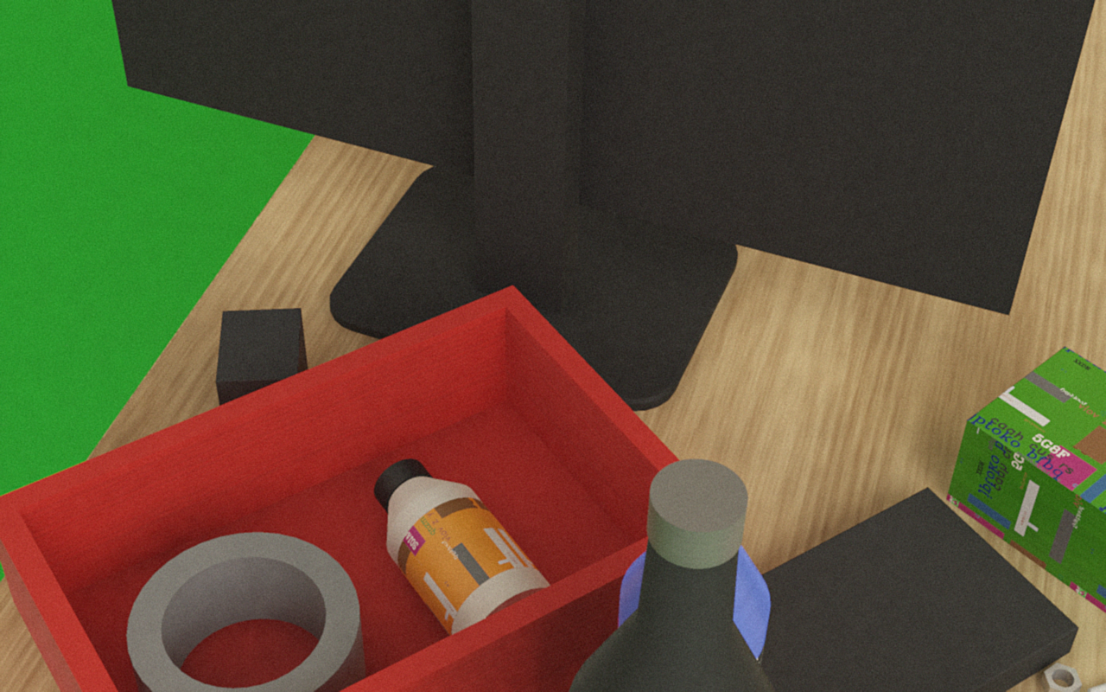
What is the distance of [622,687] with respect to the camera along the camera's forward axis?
55.8 cm

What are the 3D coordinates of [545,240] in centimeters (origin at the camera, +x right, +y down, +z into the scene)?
(-0.4, -6.1, 97.2)

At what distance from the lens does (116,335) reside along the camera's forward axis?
2.229 metres

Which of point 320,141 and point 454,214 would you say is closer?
point 454,214

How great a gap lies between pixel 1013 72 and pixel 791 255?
0.175 m

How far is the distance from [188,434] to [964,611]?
396mm

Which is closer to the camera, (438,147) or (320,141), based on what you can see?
(438,147)

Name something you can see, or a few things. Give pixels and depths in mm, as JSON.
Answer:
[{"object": "monitor", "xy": [652, 135], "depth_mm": 927}]

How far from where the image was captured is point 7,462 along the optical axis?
2.059 metres

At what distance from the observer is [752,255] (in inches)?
41.88

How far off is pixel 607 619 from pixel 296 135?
6.144 ft

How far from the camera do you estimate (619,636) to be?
1.855 ft

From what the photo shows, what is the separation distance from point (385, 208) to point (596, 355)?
0.655 ft

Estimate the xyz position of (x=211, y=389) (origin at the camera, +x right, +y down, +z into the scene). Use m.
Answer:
(-0.197, 0.025, 0.968)

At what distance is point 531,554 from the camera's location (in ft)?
2.880

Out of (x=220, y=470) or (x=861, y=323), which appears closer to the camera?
(x=220, y=470)

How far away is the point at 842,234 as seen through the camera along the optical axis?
0.922 m

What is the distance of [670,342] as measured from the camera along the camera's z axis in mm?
988
